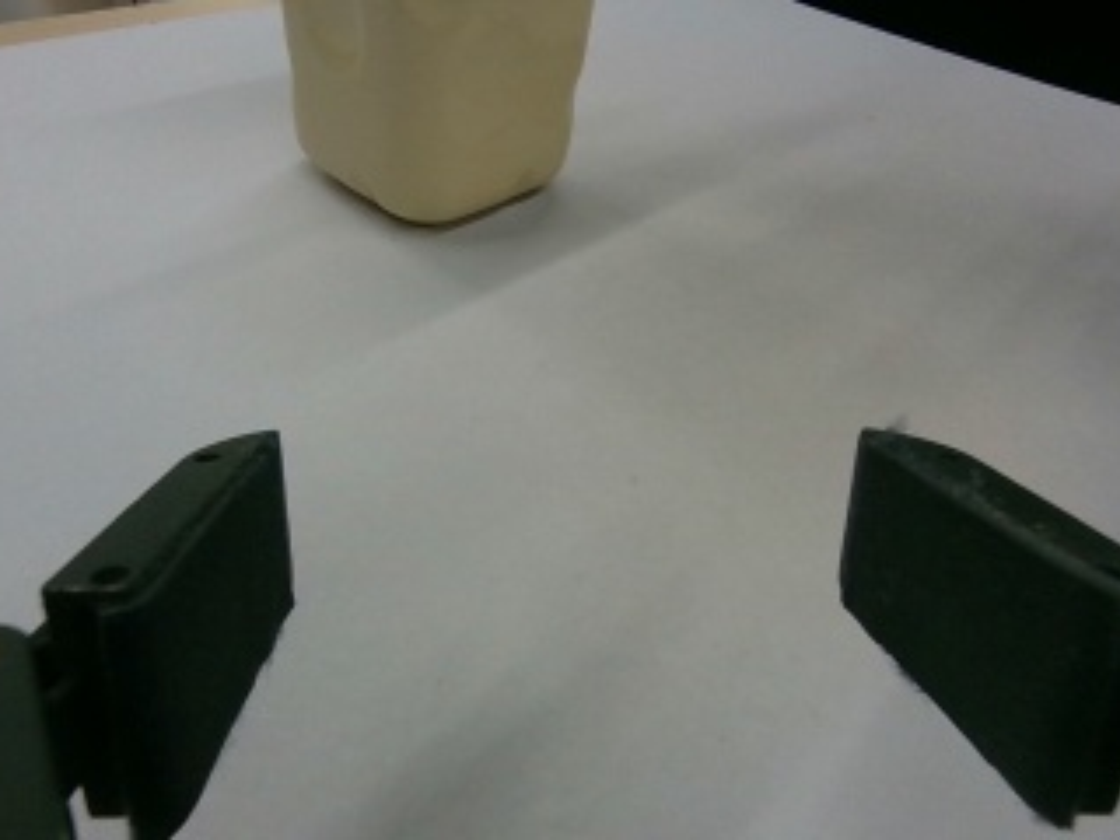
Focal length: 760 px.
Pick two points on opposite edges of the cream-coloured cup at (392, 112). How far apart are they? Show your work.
Actual span ≈ 9.8 cm
Edge pixels: (295, 112), (572, 112)
Span in pixels = 572 - 295 = 277 px
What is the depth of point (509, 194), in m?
0.275
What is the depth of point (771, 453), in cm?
20.6
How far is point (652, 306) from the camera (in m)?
0.251
